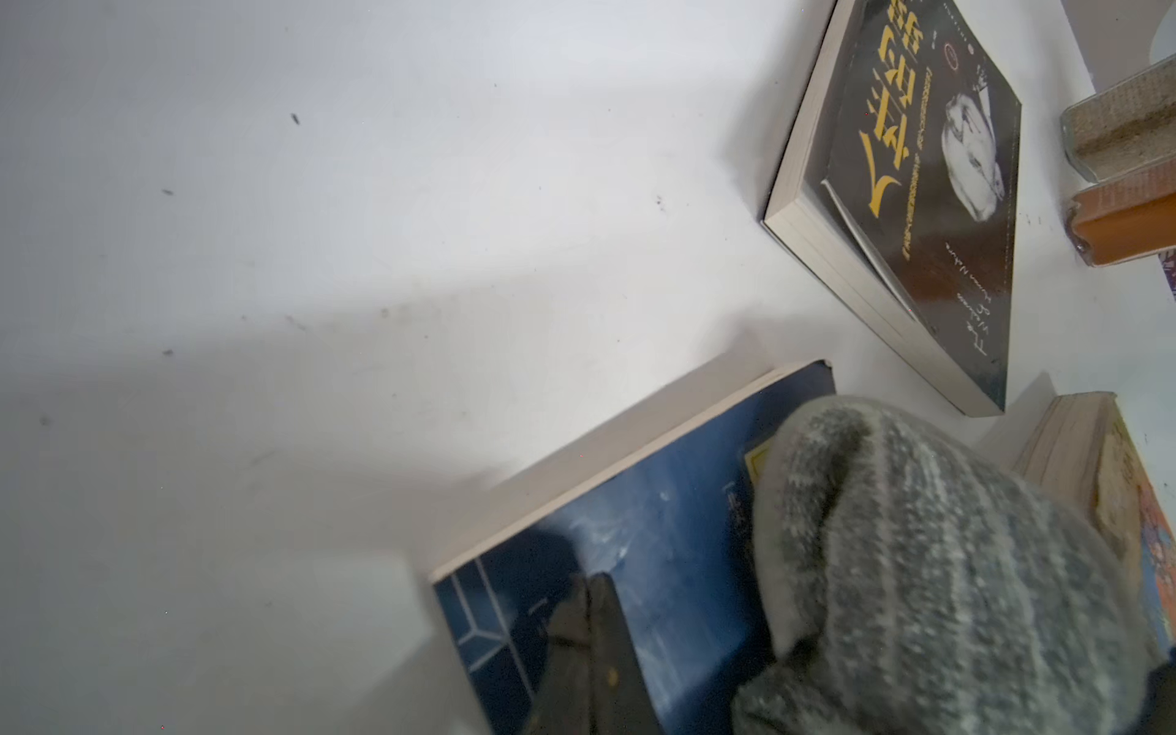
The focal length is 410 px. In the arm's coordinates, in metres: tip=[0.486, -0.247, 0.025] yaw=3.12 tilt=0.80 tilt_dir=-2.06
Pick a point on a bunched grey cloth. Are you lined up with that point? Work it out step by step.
Bunched grey cloth: pixel (923, 559)
Where the gripper would land, going straight down: (566, 580)
Error right in the picture ~ 0.061 m
Error up in the picture ~ 0.009 m
Picture right, in the arm's axes = (cos(yaw), sin(yaw)) = (cos(3.12), sin(3.12)) = (-1.000, 0.022)
Picture up, in the arm's axes = (-sin(yaw), cos(yaw)) = (-0.022, -1.000)
Move = error right * picture right + error up * picture up = 0.061 * (-1.000, 0.022) + 0.009 * (-0.022, -1.000) = (-0.061, -0.008) m
Goal = tip + move = (0.486, -0.247) + (-0.061, -0.008) = (0.425, -0.255) m
Length of the move = sqrt((-0.061)**2 + (-0.008)**2) = 0.062 m
Lined up (within 0.02 m)? 0.062 >= 0.02, so no
